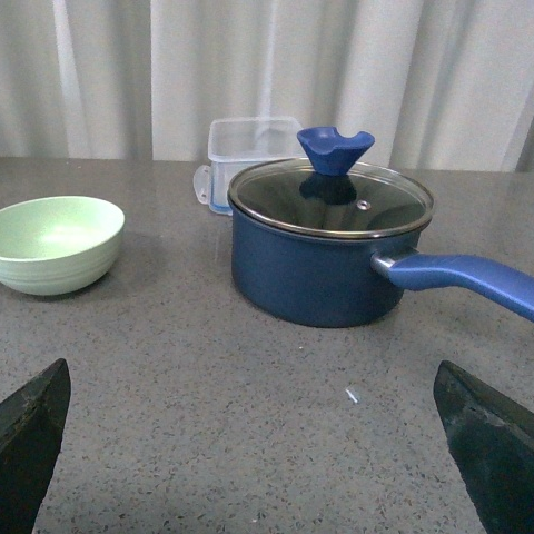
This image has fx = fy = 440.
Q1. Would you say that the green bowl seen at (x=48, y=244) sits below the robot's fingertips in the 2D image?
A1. No.

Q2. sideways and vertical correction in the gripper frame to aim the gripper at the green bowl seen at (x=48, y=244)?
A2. Move the gripper 17.5 cm to the left and 13.6 cm down.

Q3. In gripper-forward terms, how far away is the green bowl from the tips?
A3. Close to 33.7 cm.

